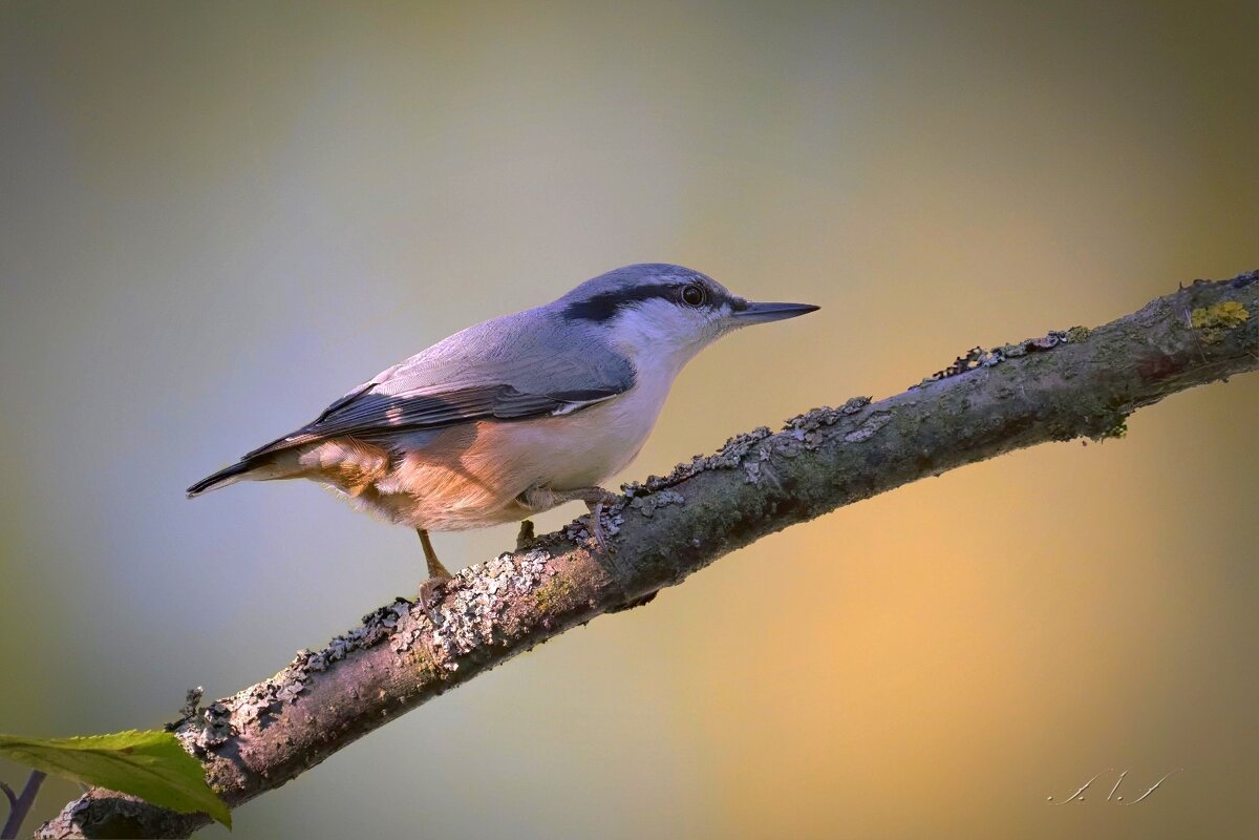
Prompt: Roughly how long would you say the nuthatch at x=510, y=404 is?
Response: 13.5 cm

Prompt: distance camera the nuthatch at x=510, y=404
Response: 26.1 cm

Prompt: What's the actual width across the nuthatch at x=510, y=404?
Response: 5.2 cm

